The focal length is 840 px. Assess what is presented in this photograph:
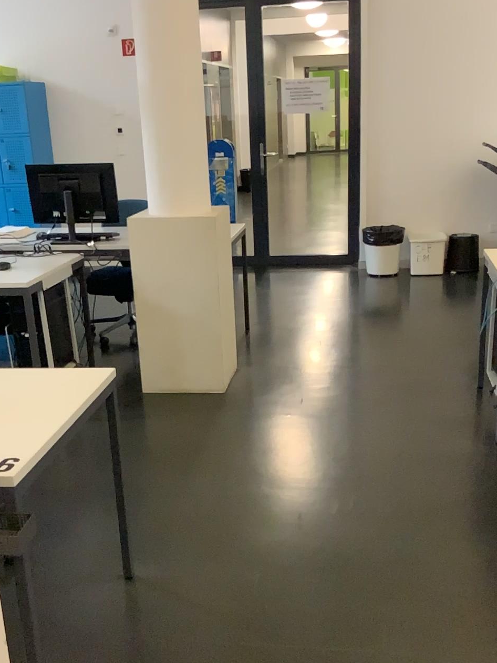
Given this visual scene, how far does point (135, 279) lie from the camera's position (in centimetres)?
451

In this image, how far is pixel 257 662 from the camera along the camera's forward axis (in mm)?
2288

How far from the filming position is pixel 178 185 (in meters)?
4.42

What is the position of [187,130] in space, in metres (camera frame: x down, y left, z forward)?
(-1.04, 0.32, 4.38)

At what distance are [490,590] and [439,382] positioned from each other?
2.08 m

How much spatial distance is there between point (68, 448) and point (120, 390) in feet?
2.28

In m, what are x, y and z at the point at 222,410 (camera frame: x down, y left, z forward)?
(0.40, 0.13, 4.28)

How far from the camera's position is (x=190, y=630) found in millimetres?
2445

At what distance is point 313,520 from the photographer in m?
3.09

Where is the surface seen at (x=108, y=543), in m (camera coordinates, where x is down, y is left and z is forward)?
(0.77, 0.51, 2.99)

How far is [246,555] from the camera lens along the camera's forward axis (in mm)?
2863

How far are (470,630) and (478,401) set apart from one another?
6.19 ft

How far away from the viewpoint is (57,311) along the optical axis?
4564 millimetres

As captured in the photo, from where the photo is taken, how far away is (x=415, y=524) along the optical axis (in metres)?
3.02

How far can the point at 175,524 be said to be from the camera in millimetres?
3108
